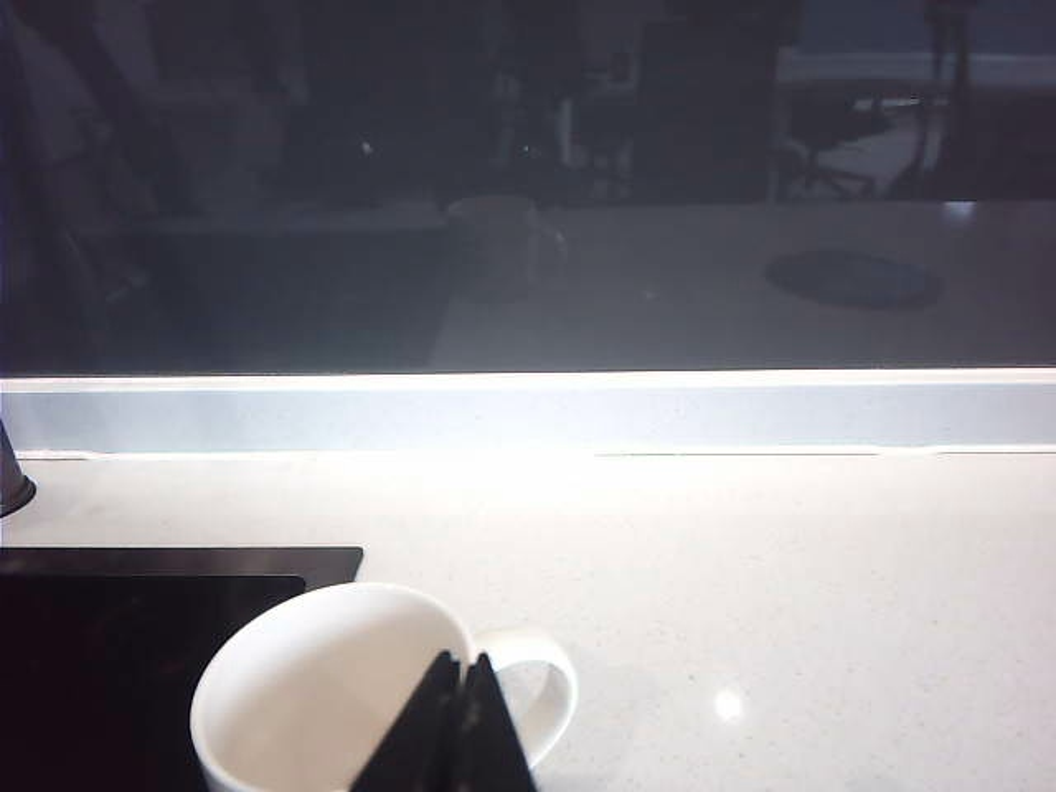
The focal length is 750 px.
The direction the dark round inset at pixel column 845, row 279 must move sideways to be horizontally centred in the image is left.
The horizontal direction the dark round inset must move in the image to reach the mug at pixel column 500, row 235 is left.
